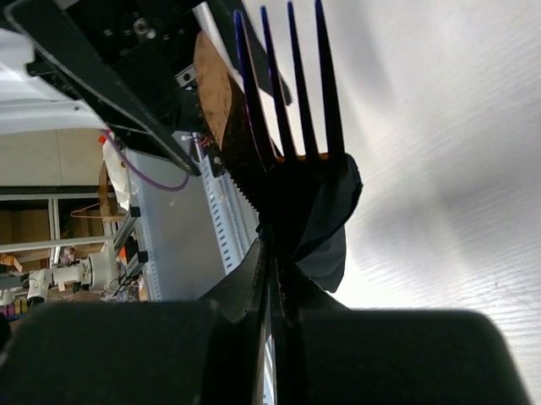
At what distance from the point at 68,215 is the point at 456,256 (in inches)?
116.47

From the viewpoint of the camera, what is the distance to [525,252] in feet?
0.681

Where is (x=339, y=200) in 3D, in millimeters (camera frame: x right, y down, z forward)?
(26, -3, 127)

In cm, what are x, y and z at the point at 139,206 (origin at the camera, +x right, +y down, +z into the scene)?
(-35.2, -0.2, 88.0)

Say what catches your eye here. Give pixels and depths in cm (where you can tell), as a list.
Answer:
- copper knife (215, 94)
- dark fork (302, 94)
- napkin (329, 226): 12.5 cm

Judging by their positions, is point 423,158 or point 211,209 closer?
point 423,158

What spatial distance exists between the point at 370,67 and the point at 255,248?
237 mm

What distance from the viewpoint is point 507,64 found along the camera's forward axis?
21.1 cm

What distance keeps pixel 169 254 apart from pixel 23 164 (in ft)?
7.544

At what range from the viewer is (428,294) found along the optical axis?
0.850 ft

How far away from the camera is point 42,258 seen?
258.7 centimetres

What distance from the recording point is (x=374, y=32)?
0.946 feet

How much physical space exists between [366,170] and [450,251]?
3.89 inches

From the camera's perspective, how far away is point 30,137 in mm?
2390

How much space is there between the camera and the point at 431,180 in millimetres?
254

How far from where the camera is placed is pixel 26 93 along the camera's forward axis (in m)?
0.356

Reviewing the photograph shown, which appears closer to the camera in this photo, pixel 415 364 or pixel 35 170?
pixel 415 364

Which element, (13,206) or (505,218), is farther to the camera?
(13,206)
